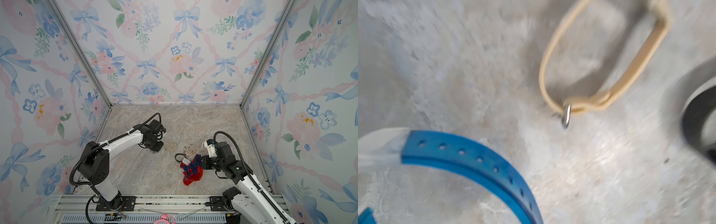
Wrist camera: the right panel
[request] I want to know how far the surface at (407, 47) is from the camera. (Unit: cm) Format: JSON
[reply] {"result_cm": 13.1}
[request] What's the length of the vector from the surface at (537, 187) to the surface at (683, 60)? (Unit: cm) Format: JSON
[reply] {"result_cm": 12.0}
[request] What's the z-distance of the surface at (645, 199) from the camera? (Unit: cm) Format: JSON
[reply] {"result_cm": 16.4}
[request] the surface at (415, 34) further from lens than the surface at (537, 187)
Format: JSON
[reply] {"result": false}
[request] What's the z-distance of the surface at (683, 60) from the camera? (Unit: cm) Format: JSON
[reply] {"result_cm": 14.7}
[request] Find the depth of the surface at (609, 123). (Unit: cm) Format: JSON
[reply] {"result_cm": 15.1}
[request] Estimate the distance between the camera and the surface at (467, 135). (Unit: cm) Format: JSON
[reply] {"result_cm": 14.3}
